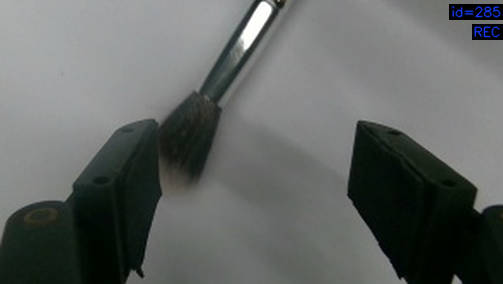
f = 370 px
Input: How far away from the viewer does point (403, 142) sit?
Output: 8.8 cm
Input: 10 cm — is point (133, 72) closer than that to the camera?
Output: Nope
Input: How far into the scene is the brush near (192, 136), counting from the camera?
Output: 12.6 cm
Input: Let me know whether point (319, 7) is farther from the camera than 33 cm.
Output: Nope
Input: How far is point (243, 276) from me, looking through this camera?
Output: 14.0 cm
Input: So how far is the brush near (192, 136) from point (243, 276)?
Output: 5.7 cm
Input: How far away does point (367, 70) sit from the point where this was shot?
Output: 13.4 cm
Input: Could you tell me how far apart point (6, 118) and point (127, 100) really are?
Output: 4.6 cm
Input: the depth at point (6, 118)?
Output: 13.1 cm
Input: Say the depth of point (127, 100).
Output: 13.2 cm
